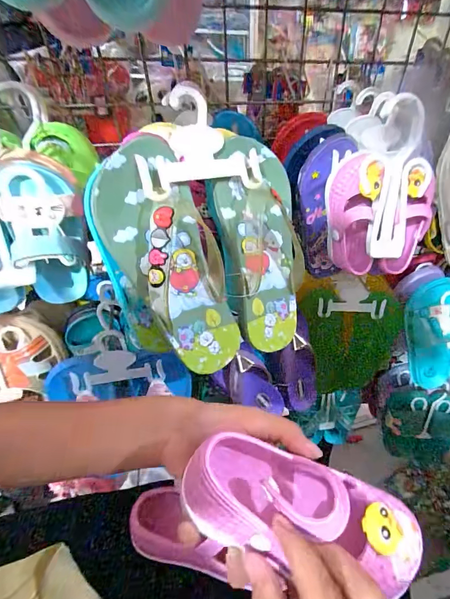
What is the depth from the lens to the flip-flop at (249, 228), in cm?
34.3
